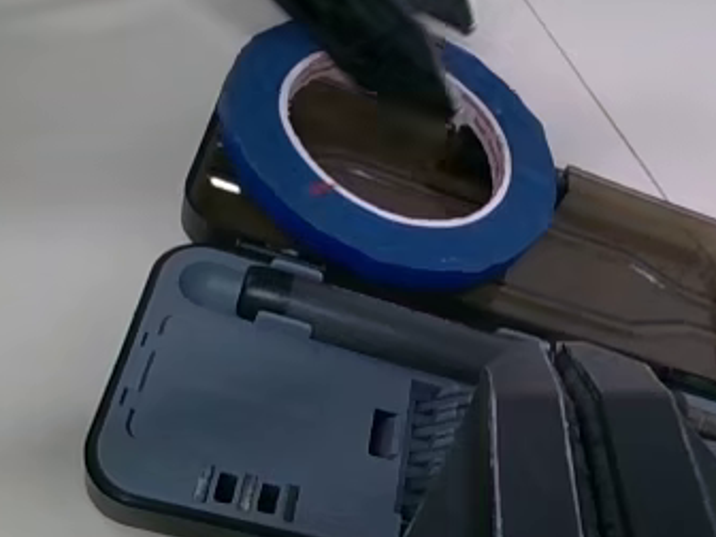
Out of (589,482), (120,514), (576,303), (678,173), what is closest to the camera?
(589,482)

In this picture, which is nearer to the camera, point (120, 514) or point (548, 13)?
point (120, 514)

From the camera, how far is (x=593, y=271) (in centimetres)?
29.8

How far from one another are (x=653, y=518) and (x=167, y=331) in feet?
0.60

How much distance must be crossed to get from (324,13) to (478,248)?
8.9 centimetres

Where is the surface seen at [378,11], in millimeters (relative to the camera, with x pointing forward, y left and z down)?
(272, -7, -81)

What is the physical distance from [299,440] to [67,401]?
6.1cm

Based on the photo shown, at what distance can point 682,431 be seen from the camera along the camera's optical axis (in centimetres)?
6.9

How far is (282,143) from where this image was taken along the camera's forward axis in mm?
260

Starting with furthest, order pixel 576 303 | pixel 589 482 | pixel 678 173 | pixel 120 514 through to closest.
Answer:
pixel 678 173 → pixel 576 303 → pixel 120 514 → pixel 589 482

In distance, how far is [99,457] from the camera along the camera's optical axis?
200 mm

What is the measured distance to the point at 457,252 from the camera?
0.26 meters

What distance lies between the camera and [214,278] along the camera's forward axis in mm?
244

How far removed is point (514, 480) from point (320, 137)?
23.3cm

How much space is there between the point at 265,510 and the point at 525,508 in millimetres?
152

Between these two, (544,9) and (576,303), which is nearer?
(576,303)

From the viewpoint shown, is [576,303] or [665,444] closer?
[665,444]

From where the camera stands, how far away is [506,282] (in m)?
0.28

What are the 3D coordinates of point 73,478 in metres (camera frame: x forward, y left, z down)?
(0.210, 0.069, 0.052)

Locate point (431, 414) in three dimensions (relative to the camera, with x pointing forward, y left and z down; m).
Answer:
(0.233, -0.021, 0.041)

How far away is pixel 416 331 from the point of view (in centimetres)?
24.4

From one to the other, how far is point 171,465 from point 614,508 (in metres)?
0.16

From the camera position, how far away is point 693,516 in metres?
0.06
